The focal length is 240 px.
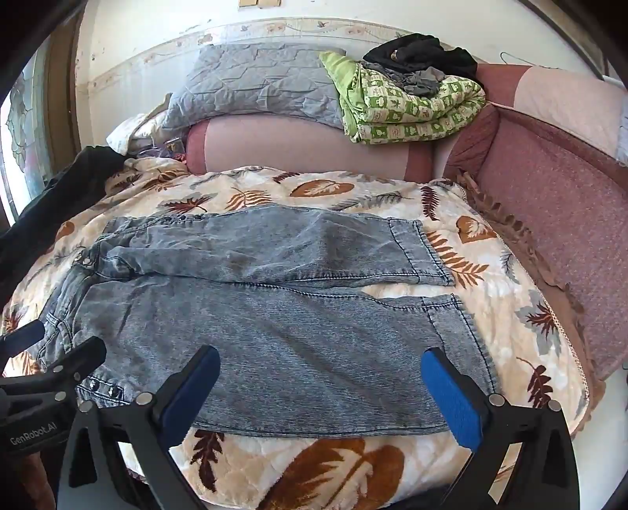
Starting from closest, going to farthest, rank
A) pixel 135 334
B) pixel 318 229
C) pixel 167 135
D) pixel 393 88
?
pixel 135 334 → pixel 318 229 → pixel 393 88 → pixel 167 135

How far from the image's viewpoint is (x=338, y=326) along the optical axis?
250 mm

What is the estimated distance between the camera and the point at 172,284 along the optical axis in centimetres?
28.0

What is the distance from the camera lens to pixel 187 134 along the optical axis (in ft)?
2.017

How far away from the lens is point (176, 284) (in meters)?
0.281

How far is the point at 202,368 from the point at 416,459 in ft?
0.637

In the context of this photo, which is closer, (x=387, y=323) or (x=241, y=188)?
(x=387, y=323)

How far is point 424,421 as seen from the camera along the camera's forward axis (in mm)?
165

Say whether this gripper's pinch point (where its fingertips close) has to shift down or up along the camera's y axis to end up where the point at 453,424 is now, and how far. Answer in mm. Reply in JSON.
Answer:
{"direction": "down", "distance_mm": 19}

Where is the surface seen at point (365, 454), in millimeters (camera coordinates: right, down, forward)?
(39, 148, 158)

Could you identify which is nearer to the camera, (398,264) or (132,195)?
(398,264)

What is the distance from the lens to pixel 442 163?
0.640 meters

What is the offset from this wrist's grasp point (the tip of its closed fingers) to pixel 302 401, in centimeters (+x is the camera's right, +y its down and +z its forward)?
(-1.5, 7.2, 6.1)

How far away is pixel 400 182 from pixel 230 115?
56.4 cm

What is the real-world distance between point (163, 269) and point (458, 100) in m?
0.806

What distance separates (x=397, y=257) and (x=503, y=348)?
8.03 inches

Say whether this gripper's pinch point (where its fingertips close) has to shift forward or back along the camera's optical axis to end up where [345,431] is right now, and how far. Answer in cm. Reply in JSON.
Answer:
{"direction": "forward", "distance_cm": 4.1}

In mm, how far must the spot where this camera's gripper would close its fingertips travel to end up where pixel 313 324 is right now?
123

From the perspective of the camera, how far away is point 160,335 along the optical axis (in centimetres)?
21.9

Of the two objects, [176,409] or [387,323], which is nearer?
[176,409]

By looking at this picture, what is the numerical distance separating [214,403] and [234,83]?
76.3 centimetres

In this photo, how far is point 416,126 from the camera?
0.527 m

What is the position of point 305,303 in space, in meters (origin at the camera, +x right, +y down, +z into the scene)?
(-0.014, 0.030, 0.271)

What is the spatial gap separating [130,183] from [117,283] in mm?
494

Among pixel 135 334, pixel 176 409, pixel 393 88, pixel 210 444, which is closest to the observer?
pixel 176 409

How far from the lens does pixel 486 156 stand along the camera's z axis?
0.573 meters

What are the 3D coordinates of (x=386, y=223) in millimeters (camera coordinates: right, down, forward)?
(122, -97, 416)
